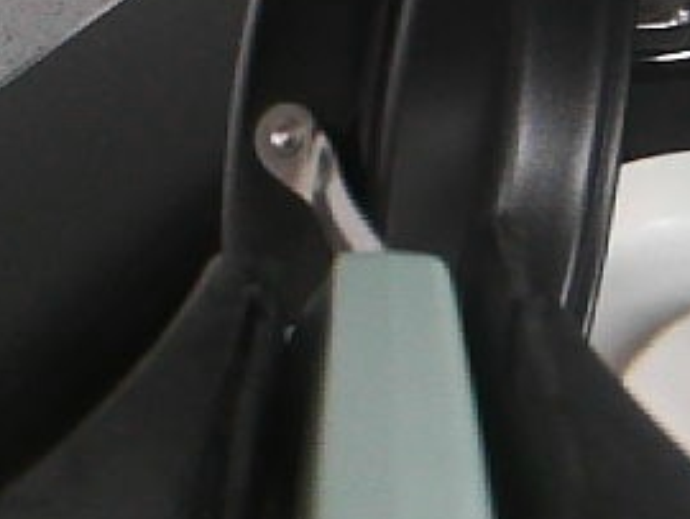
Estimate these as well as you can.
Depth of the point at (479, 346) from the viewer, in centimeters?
11.0cm, roughly.
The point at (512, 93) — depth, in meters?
0.278m.
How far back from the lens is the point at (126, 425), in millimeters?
About 90mm.
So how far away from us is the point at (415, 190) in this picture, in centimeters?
Depth: 25.4cm.
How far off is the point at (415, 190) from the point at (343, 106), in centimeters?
They're about 10.4cm apart.
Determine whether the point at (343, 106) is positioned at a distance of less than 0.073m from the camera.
No.
